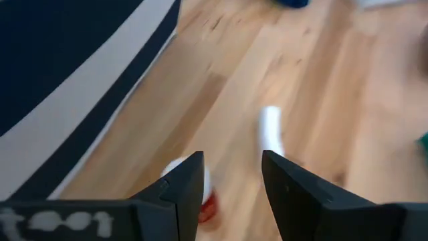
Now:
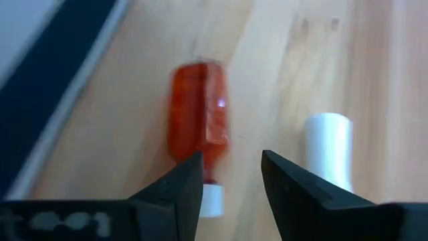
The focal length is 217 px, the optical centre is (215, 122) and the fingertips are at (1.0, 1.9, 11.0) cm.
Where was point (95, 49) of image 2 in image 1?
[151, 63]
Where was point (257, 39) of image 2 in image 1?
[248, 66]
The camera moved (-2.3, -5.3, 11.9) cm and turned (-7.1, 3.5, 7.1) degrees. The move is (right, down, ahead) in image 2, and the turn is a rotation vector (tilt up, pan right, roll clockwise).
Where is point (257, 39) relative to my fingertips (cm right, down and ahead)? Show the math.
Same point in image 1: (248, 66)
Lens distortion: small
With the camera's turn undone = (248, 66) rotated by (7.1, -3.5, -7.1) degrees = (227, 34)
Shift in x = 227 - 257 = -30 px
Pixels from centre = 227 - 215 = 12 px
Depth = (focal length × move right - pixels from centre × move ahead) / shift = (217 × (-2.3) - 12 × 11.9) / (-30) = (-499.1 - 142.8) / (-30) = -641.9 / (-30) = 21.4 cm
Right of the camera = (x - centre x) × depth / focal length = (257 - 215) × 21.4 / 217 = 4.1 cm
Down from the camera = (y - centre y) × depth / focal length = (39 - 122) × 21.4 / 217 = -8.2 cm
Offset = (right, down, depth) - fingertips = (4.1, -8.2, 21.4) - (1.0, 1.9, 11.0) = (3.1, -10.1, 10.4) cm
Between the fingers? no
